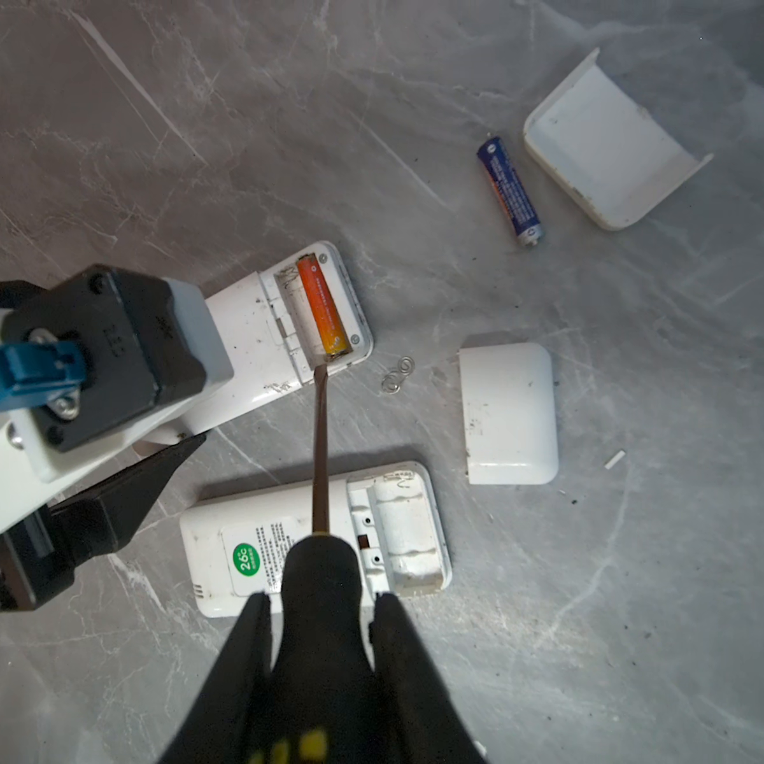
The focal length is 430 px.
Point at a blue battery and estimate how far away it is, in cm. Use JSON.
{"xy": [512, 195], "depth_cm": 17.0}
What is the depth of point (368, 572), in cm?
18.8
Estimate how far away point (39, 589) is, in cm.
13.3
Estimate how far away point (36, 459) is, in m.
0.093
